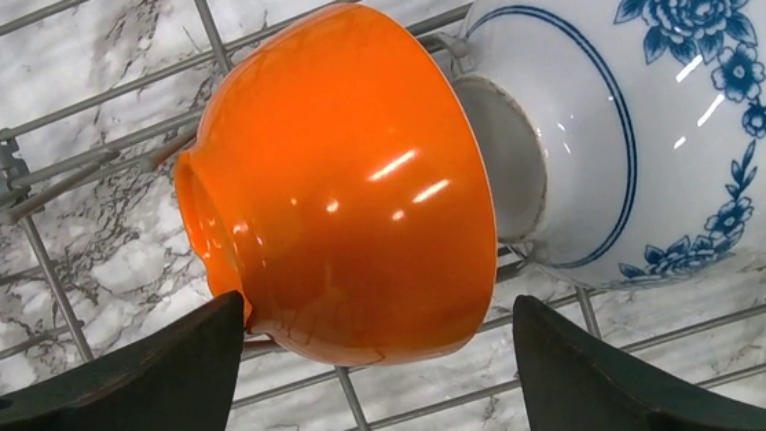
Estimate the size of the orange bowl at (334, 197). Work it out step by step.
True size ≈ 9.6 cm
Opposite edges: (269, 42), (405, 360)
Apparent size = sqrt((405 - 269)^2 + (360 - 42)^2) = 346 px
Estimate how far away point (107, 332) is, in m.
0.278
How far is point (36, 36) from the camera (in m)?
0.257
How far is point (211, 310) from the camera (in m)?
0.130
